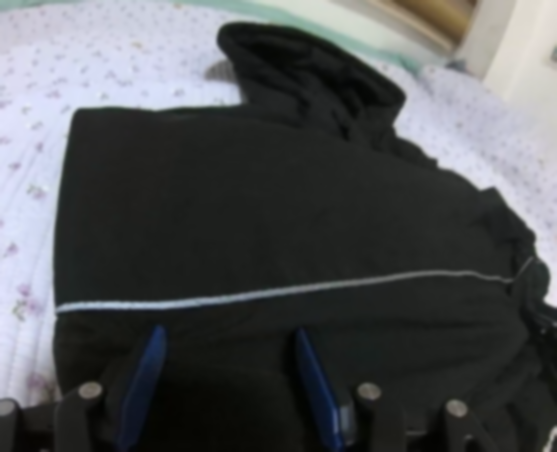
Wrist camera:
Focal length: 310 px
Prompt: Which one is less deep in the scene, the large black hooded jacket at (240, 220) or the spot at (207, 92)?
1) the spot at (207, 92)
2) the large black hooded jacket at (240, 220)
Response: 2

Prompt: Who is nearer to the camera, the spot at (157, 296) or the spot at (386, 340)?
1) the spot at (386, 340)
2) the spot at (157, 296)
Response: 2

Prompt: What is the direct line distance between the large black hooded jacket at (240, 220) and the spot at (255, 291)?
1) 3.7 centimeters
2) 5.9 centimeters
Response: 1

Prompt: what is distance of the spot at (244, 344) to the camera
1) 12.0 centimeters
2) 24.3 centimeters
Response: 1

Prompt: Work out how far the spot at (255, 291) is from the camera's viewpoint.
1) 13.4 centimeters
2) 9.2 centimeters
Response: 1

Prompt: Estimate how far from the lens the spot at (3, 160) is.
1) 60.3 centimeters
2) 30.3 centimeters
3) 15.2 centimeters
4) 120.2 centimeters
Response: 3

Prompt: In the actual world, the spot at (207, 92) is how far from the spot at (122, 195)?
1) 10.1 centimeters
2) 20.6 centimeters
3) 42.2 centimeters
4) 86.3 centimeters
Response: 2

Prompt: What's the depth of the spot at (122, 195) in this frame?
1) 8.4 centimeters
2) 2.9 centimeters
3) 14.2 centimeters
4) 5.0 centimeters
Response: 3

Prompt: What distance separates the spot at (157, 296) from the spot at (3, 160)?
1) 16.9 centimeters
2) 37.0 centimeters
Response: 1

